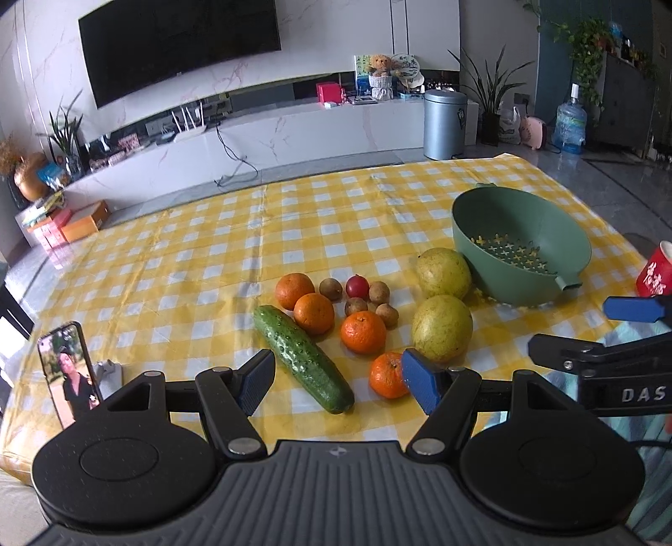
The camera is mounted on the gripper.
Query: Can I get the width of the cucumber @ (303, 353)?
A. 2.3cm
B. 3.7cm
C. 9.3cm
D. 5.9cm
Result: B. 3.7cm
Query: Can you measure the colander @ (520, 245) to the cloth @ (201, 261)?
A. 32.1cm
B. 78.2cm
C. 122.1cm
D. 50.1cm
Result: D. 50.1cm
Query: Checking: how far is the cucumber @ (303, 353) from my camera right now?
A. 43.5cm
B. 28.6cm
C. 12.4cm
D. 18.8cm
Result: B. 28.6cm
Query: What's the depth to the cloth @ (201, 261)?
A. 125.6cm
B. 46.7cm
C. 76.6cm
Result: B. 46.7cm
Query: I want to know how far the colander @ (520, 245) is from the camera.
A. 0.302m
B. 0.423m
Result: B. 0.423m
